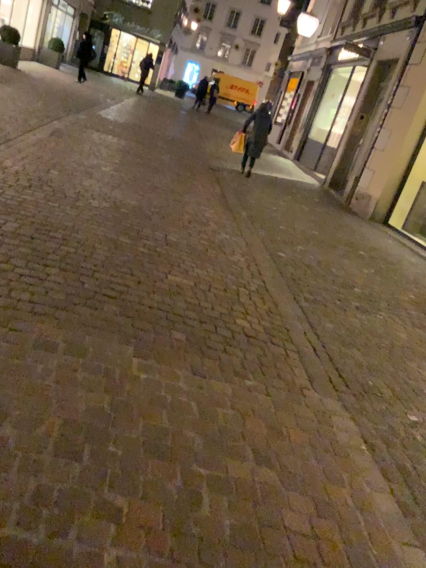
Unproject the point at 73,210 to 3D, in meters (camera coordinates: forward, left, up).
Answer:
(4.45, 1.18, 0.61)

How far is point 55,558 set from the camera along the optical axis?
144 centimetres

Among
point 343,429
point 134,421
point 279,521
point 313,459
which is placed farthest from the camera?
point 343,429

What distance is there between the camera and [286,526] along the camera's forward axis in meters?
1.87

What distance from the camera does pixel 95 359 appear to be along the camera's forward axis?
243 centimetres

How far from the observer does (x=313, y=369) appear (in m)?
3.23

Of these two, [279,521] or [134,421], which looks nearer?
[279,521]

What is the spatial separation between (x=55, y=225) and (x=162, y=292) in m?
1.09

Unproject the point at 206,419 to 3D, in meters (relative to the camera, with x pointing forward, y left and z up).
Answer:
(2.31, 0.03, -0.59)

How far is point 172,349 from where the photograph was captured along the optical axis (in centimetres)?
281

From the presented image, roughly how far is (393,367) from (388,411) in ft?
2.32

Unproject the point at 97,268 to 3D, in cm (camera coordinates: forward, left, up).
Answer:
(349, 76, 11)

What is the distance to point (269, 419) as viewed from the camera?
2499 mm

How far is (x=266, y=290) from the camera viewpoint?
434cm

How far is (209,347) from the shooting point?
301 cm

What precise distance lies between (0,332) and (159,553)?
50.4 inches

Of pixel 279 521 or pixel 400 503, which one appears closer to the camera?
pixel 279 521

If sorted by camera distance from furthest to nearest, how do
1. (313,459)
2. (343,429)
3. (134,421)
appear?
(343,429) → (313,459) → (134,421)

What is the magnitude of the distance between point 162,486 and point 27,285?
154 cm

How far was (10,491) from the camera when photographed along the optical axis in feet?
5.25

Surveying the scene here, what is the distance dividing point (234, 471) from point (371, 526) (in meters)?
0.56

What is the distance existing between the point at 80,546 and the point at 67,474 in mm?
283

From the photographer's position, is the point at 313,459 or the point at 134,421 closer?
the point at 134,421
